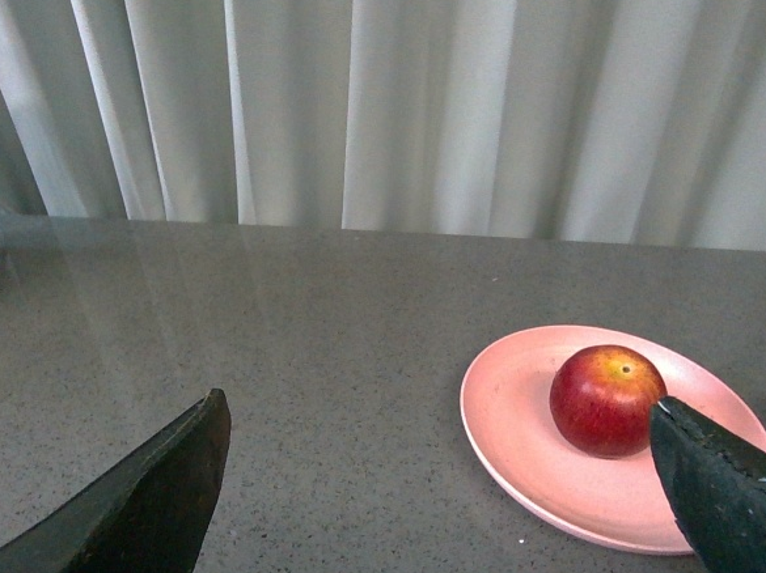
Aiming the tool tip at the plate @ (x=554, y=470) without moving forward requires 11.3 centimetres to the right and 22.6 centimetres down.
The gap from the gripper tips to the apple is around 29.4 centimetres.
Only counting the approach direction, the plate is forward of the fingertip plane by 18.9 centimetres.
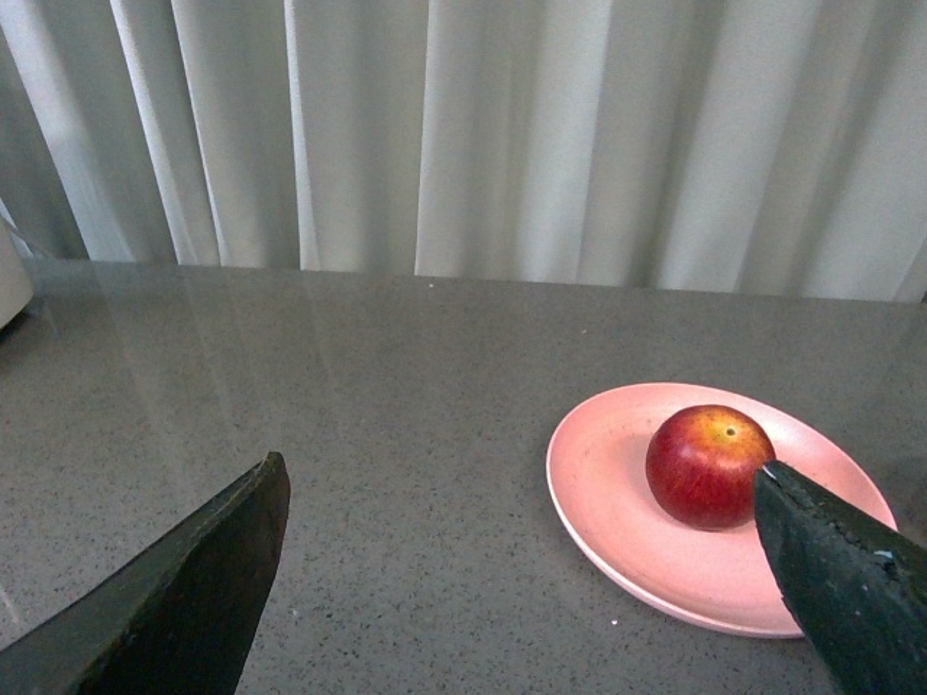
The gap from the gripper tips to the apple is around 29.4 centimetres.
